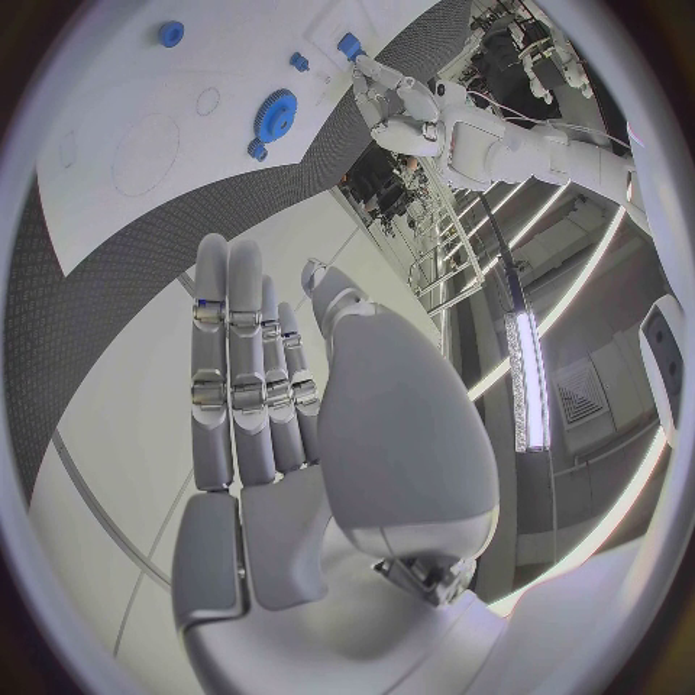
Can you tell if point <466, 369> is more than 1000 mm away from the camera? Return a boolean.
True
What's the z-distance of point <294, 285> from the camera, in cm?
That's 101.4 cm.
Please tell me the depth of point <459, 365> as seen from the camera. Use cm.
About 215.9 cm from the camera.
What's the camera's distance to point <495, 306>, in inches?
81.3 in.
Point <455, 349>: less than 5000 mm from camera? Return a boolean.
True
